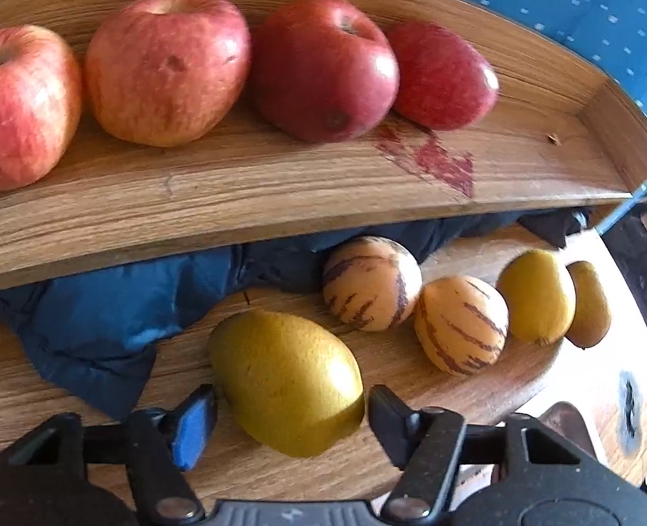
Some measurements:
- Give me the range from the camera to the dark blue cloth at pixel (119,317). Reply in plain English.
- It's 134 mm away.
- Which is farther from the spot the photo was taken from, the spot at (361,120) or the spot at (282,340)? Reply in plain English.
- The spot at (361,120) is deeper.
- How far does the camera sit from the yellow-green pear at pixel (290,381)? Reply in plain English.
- It's 121 mm away.
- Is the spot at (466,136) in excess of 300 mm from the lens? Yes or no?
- No
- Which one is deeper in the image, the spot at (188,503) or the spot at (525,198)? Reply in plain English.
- The spot at (525,198) is farther.
